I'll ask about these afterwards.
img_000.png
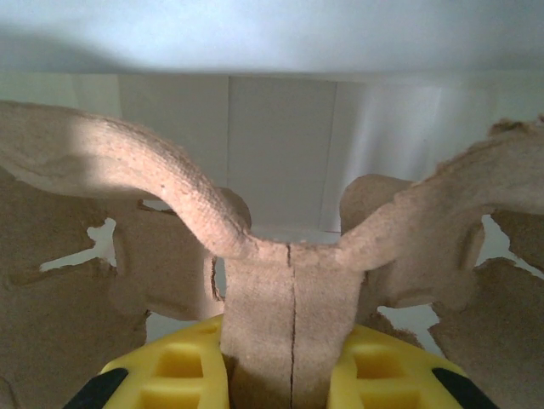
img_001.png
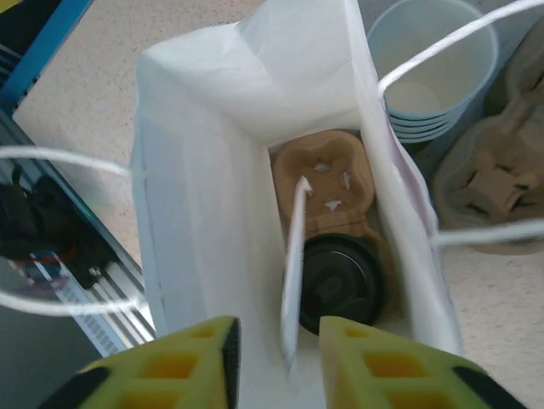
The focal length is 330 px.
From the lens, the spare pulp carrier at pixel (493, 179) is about 30.9 centimeters away.
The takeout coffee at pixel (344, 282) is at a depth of 27.1 centimeters.
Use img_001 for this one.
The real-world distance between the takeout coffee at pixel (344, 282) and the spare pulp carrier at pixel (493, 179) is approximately 17.6 centimeters.
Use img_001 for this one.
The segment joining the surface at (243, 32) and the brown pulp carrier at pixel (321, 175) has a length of 25.6 centimeters.
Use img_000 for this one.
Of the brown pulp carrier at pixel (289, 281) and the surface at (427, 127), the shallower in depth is the brown pulp carrier at pixel (289, 281).
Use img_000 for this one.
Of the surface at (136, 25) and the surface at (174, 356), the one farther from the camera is the surface at (136, 25).
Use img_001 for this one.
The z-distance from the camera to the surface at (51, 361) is 50.7 centimeters.
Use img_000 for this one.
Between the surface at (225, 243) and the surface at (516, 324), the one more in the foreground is the surface at (225, 243).
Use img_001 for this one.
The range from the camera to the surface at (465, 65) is 23.5 centimeters.
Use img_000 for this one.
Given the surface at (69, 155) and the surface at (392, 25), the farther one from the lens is the surface at (392, 25).
